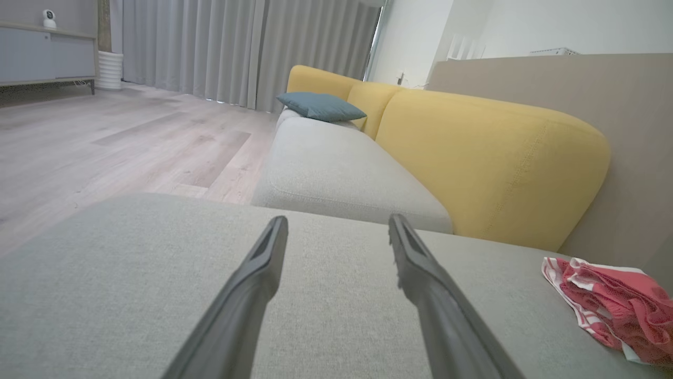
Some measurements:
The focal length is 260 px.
What's nearer the camera in this picture, the surface at (92, 100) or the red garment at (620, 310)?
the red garment at (620, 310)
How much is the distance from the surface at (263, 293) to the red garment at (620, 310)? Roughly is fine. Don't use digits.
forty-six centimetres
Figure out whether the surface at (444, 353) or the surface at (258, 101) is nearer the camera.
the surface at (444, 353)
